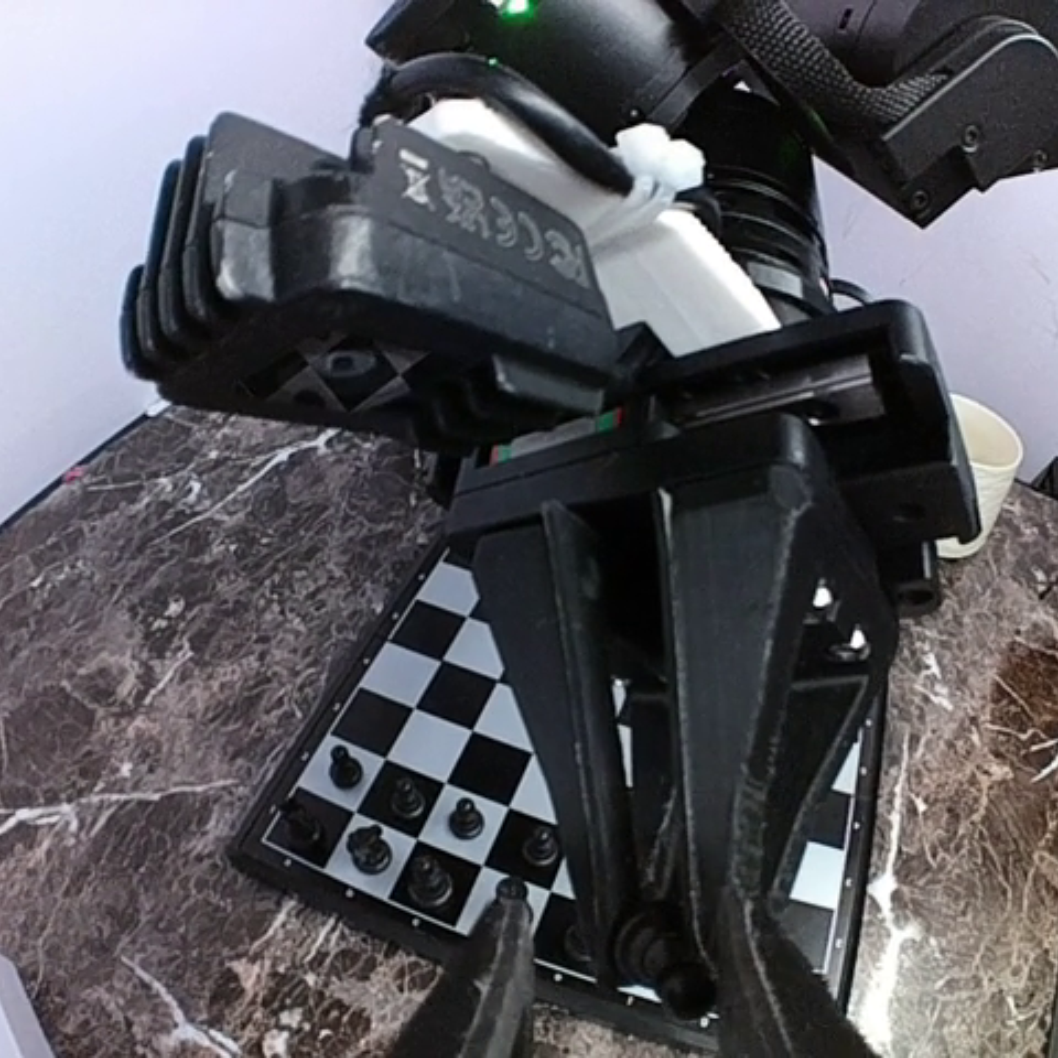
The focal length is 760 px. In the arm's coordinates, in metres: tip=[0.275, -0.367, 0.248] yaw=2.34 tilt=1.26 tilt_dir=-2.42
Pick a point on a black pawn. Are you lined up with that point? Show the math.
Black pawn: at (344, 770)
Going straight down, the gripper lands at: (611, 963)
Gap right in the picture ~ -0.098 m
Gap up in the picture ~ 0.132 m
Picture right, in the arm's axes = (cos(yaw), sin(yaw)) = (cos(2.34), sin(2.34)) = (-0.696, 0.718)
Picture up, in the arm's axes = (-sin(yaw), cos(yaw)) = (-0.718, -0.696)
Move = gap right * picture right + gap up * picture up = -0.098 * (-0.696, 0.718) + 0.132 * (-0.718, -0.696) = (-0.027, -0.162) m
Target = tip + move = (0.275, -0.367) + (-0.027, -0.162) = (0.248, -0.529) m
Distance to move = sqrt((-0.027)**2 + (-0.162)**2) = 0.164 m
Lined up (within 0.02 m)? 0.164 >= 0.02, so no
